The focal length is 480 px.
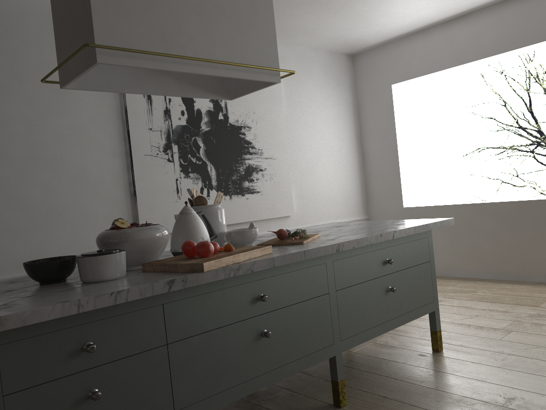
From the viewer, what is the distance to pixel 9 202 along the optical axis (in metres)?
2.94

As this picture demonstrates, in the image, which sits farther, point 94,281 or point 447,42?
point 447,42

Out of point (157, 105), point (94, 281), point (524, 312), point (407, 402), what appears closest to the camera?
point (94, 281)

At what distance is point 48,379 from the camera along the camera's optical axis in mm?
1307

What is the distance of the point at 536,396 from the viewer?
6.57 ft

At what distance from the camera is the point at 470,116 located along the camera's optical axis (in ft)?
15.6

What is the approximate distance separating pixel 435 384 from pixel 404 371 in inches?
8.5

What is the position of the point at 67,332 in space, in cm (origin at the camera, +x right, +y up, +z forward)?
(-58, -36, 135)

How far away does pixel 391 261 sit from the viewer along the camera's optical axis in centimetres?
232

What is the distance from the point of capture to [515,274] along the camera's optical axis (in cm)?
416

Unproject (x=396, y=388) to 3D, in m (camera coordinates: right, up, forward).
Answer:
(0.57, -0.85, 2.22)

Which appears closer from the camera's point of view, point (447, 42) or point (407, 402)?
point (407, 402)

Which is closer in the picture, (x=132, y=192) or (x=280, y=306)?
(x=280, y=306)

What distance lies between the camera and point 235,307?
173 centimetres

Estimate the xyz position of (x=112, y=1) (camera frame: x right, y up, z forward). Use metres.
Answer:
(-0.59, 0.75, 1.77)

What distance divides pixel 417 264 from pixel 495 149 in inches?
103

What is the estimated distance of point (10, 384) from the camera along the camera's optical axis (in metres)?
1.24

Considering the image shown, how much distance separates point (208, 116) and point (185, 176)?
1.79ft

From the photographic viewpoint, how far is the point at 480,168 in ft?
15.5

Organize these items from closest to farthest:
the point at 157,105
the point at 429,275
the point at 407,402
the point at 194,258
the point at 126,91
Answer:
the point at 194,258, the point at 407,402, the point at 126,91, the point at 429,275, the point at 157,105

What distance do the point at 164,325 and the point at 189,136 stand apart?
243 cm

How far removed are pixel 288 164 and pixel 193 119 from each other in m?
1.06

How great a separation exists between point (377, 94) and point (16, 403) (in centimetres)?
451
